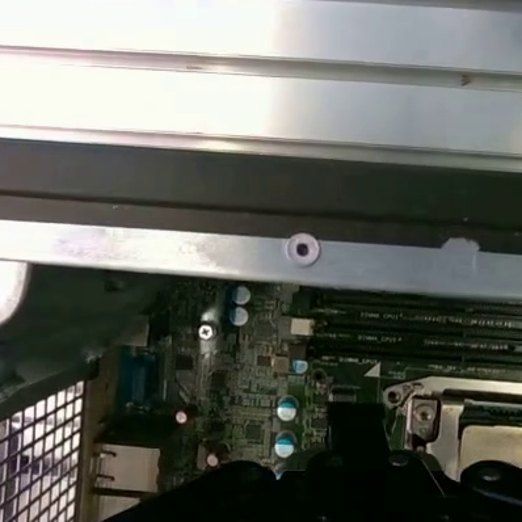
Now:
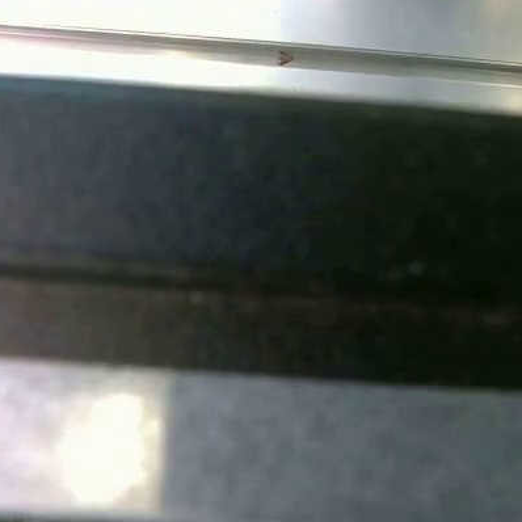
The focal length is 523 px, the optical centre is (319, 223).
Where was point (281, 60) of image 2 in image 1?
[462, 82]
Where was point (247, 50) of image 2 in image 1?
[431, 75]
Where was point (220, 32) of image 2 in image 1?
[411, 61]
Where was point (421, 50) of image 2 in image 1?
out of view
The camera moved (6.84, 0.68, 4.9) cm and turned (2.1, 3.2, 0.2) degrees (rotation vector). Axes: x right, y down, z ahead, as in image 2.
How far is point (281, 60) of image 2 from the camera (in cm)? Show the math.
Same point in image 1: (462, 82)
Lens distortion: small
Corrected for the turn = (462, 82) rotated by (-2.1, -3.2, -0.2) degrees = (429, 104)
Parallax in x = 429 - 281 = 148 px
Pixels from centre = 429 - 319 = 110 px
Depth = (focal length * move right - pixels from centre * move ahead) / parallax = (523 * 6.84 - 110 * 4.9) / 148 = (3577.32 - 539) / 148 = 3038.32 / 148 = 20.5 cm
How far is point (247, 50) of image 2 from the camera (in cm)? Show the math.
Same point in image 1: (431, 75)
Lens distortion: small
Corrected for the turn = (431, 75) rotated by (-2.1, -3.2, -0.2) degrees = (399, 97)
Parallax in x = 399 - 247 = 152 px
Pixels from centre = 399 - 319 = 80 px
Depth = (focal length * move right - pixels from centre * move ahead) / parallax = (523 * 6.84 - 80 * 4.9) / 152 = (3577.32 - 392) / 152 = 3185.32 / 152 = 21.0 cm
